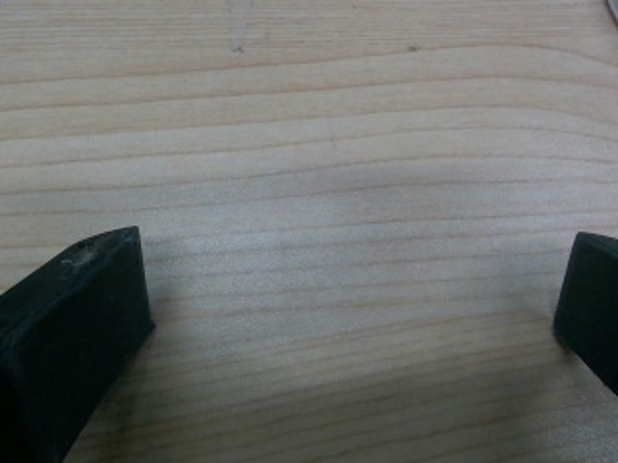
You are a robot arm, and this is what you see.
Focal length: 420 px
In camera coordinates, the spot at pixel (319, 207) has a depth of 4.3 inches.
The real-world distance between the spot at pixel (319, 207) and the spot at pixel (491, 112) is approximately 2.3 inches.
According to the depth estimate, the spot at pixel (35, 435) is 2.3 inches from the camera.
